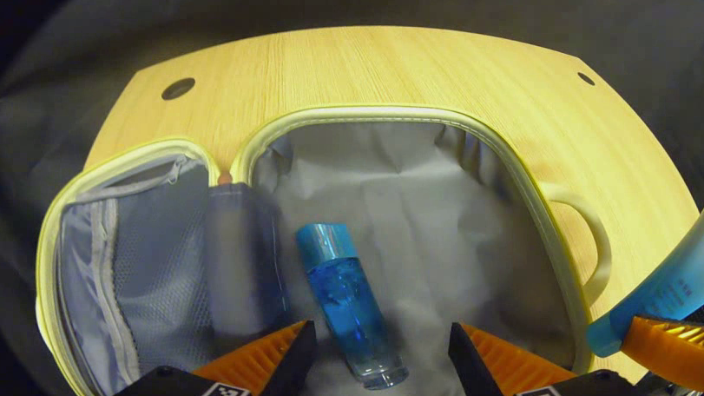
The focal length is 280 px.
Operator: Depth check: which is nearer the camera, the spot at pixel x=162, y=251 or the spot at pixel x=488, y=81?
a: the spot at pixel x=162, y=251 b: the spot at pixel x=488, y=81
Robot: a: the spot at pixel x=162, y=251
Operator: Can you tell me whether the spot at pixel x=461, y=317 or the spot at pixel x=594, y=116 is closer to the camera?
a: the spot at pixel x=461, y=317 b: the spot at pixel x=594, y=116
Robot: a: the spot at pixel x=461, y=317
Operator: The spot at pixel x=378, y=281 or the spot at pixel x=204, y=44: which one is farther away from the camera?
a: the spot at pixel x=204, y=44 b: the spot at pixel x=378, y=281
Robot: a: the spot at pixel x=204, y=44
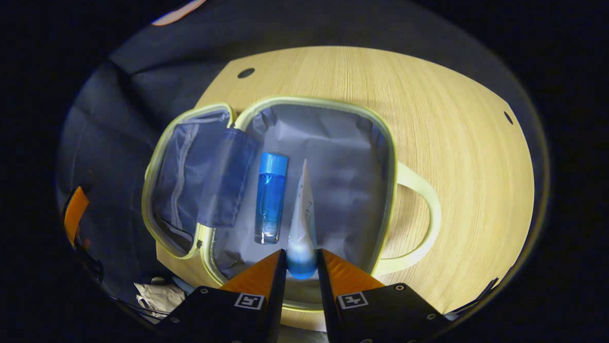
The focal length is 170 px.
Operator: Depth check: which is nearer the camera, the spot at pixel x=282, y=73 or the spot at pixel x=382, y=113?
a: the spot at pixel x=382, y=113 b: the spot at pixel x=282, y=73
Robot: a: the spot at pixel x=382, y=113
Operator: Can you tell me whether the spot at pixel x=364, y=222 or the spot at pixel x=171, y=260 is closer to the camera?
a: the spot at pixel x=364, y=222 b: the spot at pixel x=171, y=260
Robot: a: the spot at pixel x=364, y=222
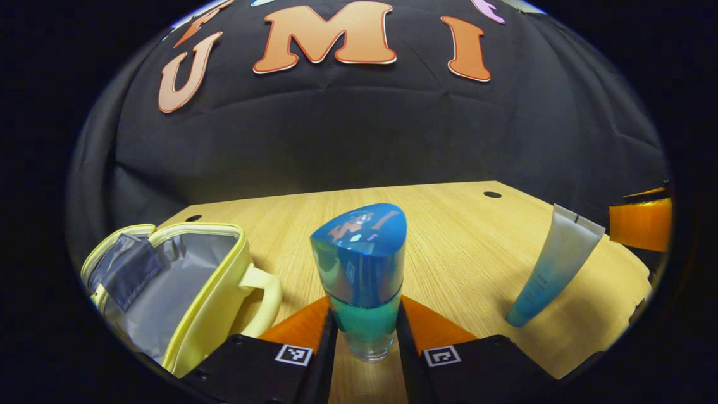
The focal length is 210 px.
Operator: Depth check: which is nearer the camera, the spot at pixel x=193, y=202 or the spot at pixel x=377, y=86?
a: the spot at pixel x=193, y=202 b: the spot at pixel x=377, y=86
Robot: b: the spot at pixel x=377, y=86
Operator: Can you tell me whether the spot at pixel x=292, y=68 or the spot at pixel x=391, y=172 is closer to the camera?
a: the spot at pixel x=292, y=68 b: the spot at pixel x=391, y=172
Robot: a: the spot at pixel x=292, y=68
